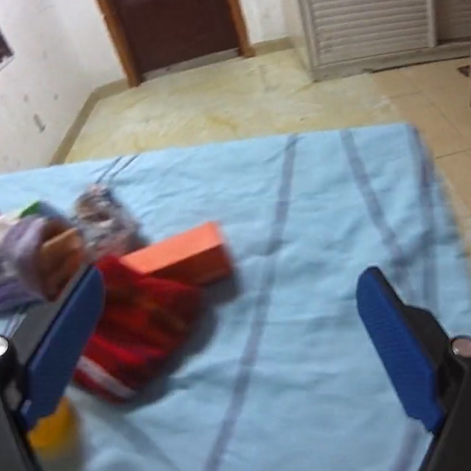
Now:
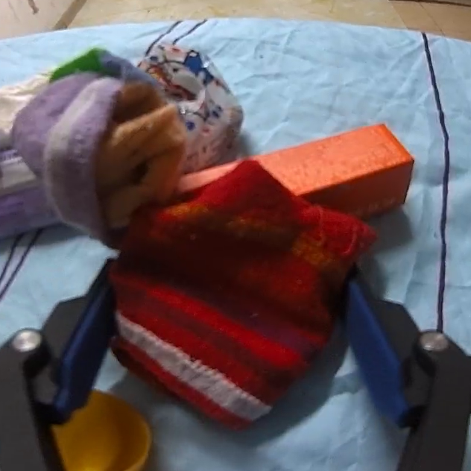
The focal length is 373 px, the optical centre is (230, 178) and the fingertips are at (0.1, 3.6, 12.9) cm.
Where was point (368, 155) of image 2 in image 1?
[192, 245]
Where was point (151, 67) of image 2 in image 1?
[83, 202]
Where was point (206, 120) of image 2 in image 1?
[116, 232]
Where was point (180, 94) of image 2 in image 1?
[102, 217]
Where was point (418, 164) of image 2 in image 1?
[253, 243]
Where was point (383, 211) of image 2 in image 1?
[220, 278]
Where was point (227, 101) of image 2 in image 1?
[129, 218]
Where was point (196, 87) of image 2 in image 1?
[110, 212]
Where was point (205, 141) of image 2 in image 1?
[114, 245]
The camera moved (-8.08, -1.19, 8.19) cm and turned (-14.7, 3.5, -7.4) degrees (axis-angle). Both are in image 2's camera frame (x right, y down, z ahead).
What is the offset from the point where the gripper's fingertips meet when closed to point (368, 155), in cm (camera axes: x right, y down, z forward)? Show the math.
Match in image 1: (192, 245)
Lens distortion: small
With the camera's turn undone = (192, 245) rotated by (14.7, -3.5, 7.4) degrees = (167, 142)
Disparity in x = 167 − 368 = -201 px
Pixels from centre = 167 − 230 = -63 px
Depth = (focal length × move right − pixels from centre × move ahead) / disparity = (373 × (-8.08) − (-63) × 8.19) / (-201) = (-3013.84 − (-515.97)) / (-201) = -2497.87 / (-201) = 12.4 cm
Right of the camera ≈ 4.8 cm
Down from the camera ≈ -0.8 cm
Offset = (right, down, depth) − fingertips = (4.8, -0.8, 12.4) − (0.1, 3.6, 12.9) = (4.7, -4.4, -0.5) cm
Between the fingers? no
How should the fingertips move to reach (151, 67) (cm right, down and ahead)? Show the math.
Match in image 1: (83, 202)
Lens distortion: too large to triangulate
Estimated depth ≈ 15.5 cm
Right of the camera ≈ -3.4 cm
Down from the camera ≈ -4.8 cm
Offset = (right, down, depth) − fingertips = (-3.4, -4.8, 15.5) − (0.1, 3.6, 12.9) = (-3.5, -8.4, 2.6) cm
Between the fingers? no
